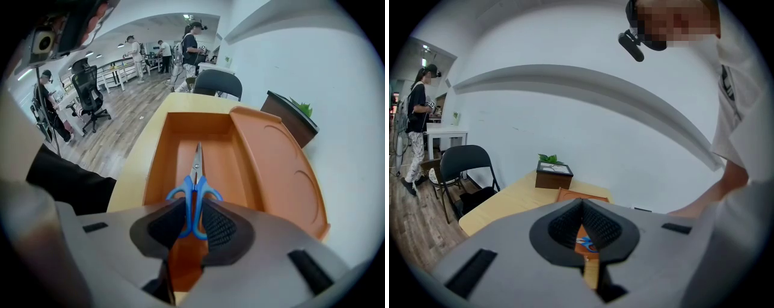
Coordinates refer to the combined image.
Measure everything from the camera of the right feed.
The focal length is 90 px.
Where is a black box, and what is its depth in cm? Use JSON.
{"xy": [553, 175], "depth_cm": 48.5}
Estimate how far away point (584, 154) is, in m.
0.684
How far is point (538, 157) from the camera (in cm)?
72.1
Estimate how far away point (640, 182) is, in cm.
67.2
